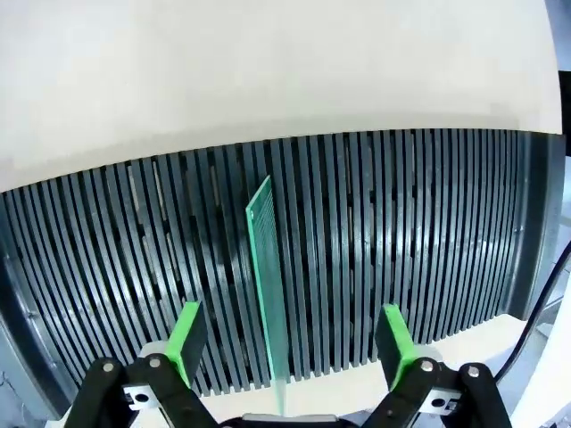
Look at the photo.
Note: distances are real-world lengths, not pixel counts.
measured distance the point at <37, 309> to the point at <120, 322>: 2.6 inches
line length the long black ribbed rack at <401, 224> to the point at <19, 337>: 11.1 inches
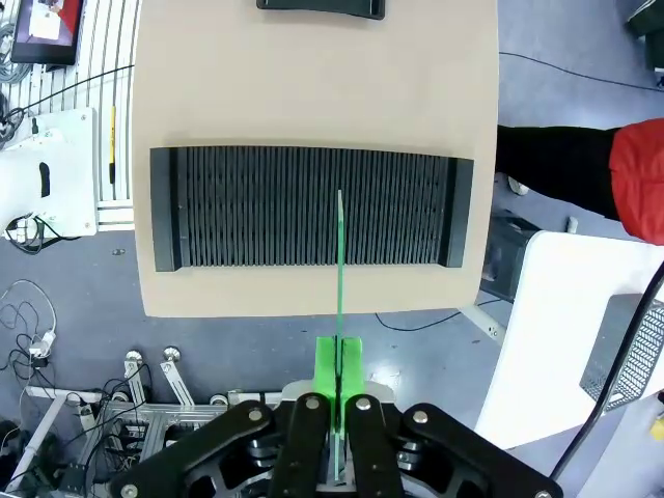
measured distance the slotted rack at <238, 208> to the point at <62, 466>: 88.8 inches
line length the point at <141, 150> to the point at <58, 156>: 7.7 inches
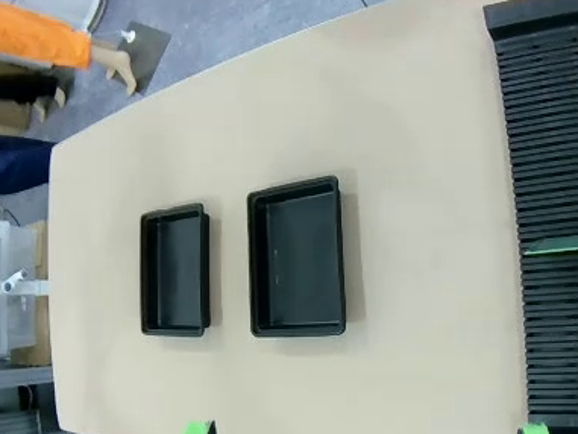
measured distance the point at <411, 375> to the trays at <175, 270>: 16.2 inches
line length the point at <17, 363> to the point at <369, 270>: 79.2 inches
